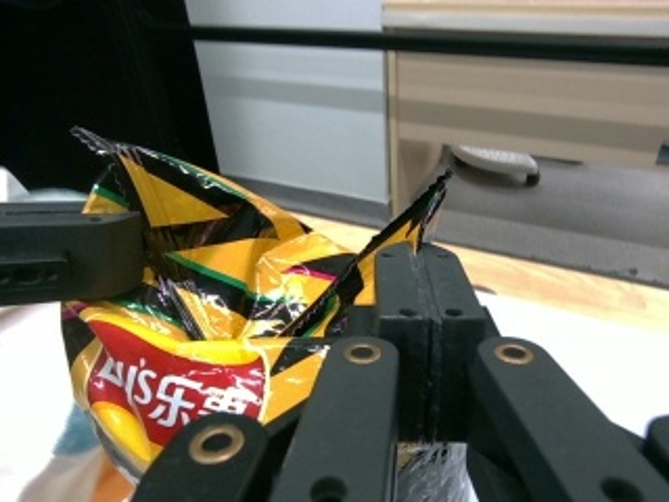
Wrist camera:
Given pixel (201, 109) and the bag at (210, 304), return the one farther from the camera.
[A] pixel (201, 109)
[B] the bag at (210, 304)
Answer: A
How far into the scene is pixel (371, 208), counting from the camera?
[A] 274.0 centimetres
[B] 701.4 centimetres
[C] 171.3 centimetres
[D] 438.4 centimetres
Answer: C
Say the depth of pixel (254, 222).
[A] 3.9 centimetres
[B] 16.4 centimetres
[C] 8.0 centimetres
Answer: B
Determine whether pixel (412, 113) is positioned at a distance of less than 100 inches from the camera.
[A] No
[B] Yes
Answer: B
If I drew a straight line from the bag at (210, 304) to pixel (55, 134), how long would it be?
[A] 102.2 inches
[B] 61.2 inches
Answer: B
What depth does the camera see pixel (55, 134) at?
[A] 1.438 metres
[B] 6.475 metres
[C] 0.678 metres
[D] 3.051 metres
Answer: A
